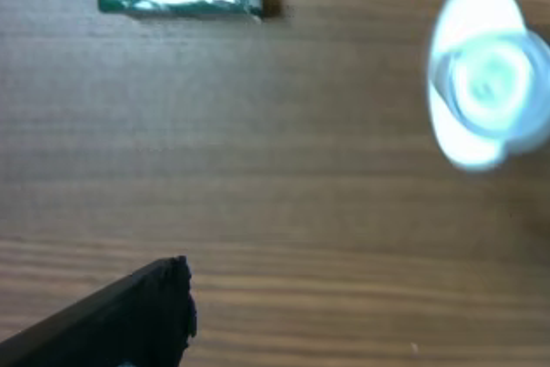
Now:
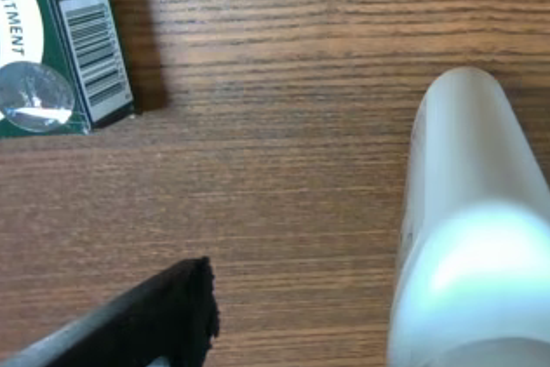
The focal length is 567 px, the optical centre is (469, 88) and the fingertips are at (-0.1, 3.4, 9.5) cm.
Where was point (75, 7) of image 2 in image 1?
out of view
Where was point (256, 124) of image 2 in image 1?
[333, 31]
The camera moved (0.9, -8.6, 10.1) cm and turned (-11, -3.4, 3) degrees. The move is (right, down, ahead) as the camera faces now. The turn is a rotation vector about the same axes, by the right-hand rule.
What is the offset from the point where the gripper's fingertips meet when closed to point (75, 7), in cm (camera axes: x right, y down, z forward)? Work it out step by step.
Same point in image 1: out of view, so can't triangulate
Estimated depth ≈ 13.6 cm
Right of the camera ≈ -9.6 cm
Down from the camera ≈ -2.0 cm
Offset = (right, down, depth) - fingertips = (-9.6, -2.0, 13.6) - (-0.1, 3.4, 9.5) = (-9.5, -5.4, 4.1) cm
Between the fingers? no
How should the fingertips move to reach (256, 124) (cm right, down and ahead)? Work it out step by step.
Same point in image 1: (333, 31)
Lens distortion: small
Without the rotation = (333, 31) rotated by (11, 3.4, -3) degrees = (358, -74)
Shift in y = -74 - 124 = -198 px
Pixels from centre = -74 - 88 = -162 px
Depth = (focal length · move down - pixels from centre · move ahead) / shift = (567 · (-8.6) - (-162) · 10.1) / (-198) = (-4876.2 - (-1636.2)) / (-198) = -3240 / (-198) = 16.4 cm
Right of the camera = (x - centre x) · depth / focal length = (256 - 469) · 16.4 / 567 = -6.2 cm
Down from the camera = (y - centre y) · depth / focal length = (124 - 88) · 16.4 / 567 = 1.0 cm
Offset = (right, down, depth) - fingertips = (-6.2, 1.0, 16.4) - (-0.1, 3.4, 9.5) = (-6.1, -2.4, 6.9) cm
Between the fingers? no
